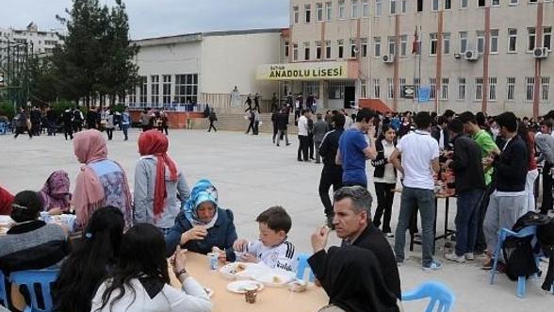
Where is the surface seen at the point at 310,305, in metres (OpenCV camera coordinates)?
(0.20, 0.88, 3.44)

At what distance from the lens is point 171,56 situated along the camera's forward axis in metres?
48.0

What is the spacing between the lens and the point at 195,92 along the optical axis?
151 feet

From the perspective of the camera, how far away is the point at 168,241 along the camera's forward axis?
15.1 ft

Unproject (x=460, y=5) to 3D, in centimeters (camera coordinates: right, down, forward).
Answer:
(1214, -999, 3872)

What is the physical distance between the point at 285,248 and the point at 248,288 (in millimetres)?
1029

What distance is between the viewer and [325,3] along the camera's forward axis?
1813 inches

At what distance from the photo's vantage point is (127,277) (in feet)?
9.87

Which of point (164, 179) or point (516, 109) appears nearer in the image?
point (164, 179)

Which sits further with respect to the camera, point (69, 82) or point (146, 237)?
point (69, 82)

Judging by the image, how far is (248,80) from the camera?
47.1m

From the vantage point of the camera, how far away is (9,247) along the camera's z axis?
163 inches

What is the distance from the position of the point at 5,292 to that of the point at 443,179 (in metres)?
5.58

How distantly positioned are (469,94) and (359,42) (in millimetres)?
9774

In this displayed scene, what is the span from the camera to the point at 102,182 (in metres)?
4.77

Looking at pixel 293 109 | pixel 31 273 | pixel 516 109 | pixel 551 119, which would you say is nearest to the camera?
pixel 31 273

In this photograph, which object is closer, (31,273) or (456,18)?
(31,273)

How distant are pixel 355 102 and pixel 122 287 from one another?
41.0 m

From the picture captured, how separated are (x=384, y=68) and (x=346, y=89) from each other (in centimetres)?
377

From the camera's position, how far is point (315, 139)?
709 inches

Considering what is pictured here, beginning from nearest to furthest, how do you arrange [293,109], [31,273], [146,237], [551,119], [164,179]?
[146,237]
[31,273]
[164,179]
[551,119]
[293,109]

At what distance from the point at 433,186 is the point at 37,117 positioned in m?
25.8

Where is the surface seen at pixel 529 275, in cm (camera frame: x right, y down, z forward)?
(263, 125, 611)
